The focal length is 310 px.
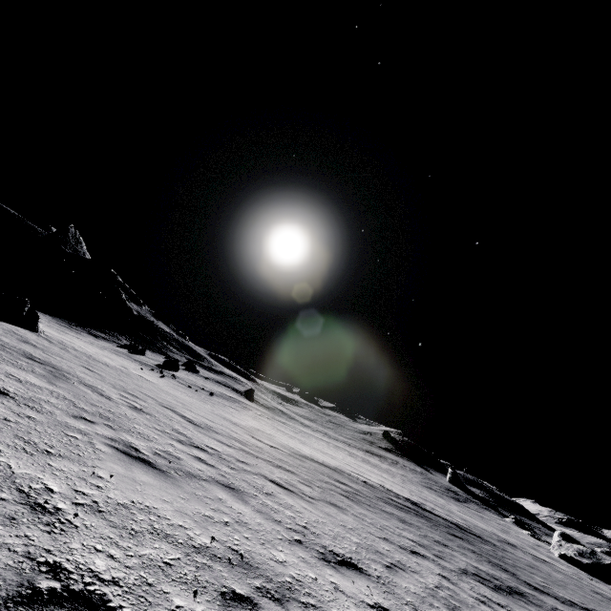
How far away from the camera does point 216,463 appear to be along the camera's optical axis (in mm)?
6574

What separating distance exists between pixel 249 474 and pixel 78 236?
86.1 m

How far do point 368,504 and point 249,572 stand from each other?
967 cm

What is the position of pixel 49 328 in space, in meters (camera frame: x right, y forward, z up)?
(-17.33, 20.66, -1.58)

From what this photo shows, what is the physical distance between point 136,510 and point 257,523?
1958mm

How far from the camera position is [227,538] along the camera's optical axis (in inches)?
137

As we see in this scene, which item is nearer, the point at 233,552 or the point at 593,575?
the point at 233,552

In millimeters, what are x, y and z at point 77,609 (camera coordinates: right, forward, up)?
(-1282, 1720, -1712)

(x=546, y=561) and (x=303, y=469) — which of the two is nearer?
(x=303, y=469)

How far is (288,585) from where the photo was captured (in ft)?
10.3

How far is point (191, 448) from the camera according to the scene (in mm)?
6820

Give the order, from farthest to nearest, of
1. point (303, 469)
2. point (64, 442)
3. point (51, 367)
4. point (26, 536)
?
1. point (303, 469)
2. point (51, 367)
3. point (64, 442)
4. point (26, 536)

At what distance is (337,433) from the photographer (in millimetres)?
64688

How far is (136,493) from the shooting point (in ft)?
11.4

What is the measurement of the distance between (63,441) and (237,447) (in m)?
6.48

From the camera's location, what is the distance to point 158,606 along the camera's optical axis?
6.65ft

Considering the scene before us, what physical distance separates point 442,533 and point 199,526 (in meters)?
13.2

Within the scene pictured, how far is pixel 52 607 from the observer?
5.44ft

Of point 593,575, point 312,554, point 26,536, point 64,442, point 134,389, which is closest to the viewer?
point 26,536

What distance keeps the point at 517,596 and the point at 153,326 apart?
66599 millimetres

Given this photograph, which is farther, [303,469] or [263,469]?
[303,469]

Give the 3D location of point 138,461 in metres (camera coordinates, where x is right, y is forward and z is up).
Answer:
(-2.43, 4.46, -2.28)

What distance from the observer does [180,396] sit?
52.5ft
